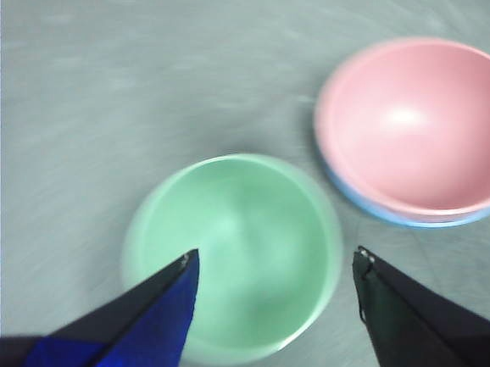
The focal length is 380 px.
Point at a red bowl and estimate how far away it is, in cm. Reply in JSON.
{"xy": [427, 127], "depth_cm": 36.2}
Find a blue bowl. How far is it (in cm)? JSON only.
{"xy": [373, 209], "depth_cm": 31.5}
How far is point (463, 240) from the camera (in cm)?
33.8
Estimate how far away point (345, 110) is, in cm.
33.4
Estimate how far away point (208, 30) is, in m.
0.46
